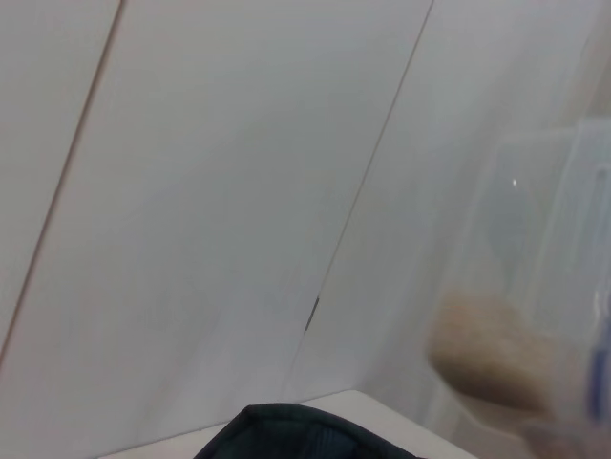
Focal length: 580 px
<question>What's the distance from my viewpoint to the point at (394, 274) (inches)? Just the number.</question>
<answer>33.2</answer>
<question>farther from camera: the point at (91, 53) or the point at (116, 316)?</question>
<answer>point at (116, 316)</answer>
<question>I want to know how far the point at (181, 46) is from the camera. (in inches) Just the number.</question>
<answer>14.9</answer>
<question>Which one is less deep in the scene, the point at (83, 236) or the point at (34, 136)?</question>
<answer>point at (34, 136)</answer>
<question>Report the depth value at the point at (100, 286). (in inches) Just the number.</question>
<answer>15.6</answer>
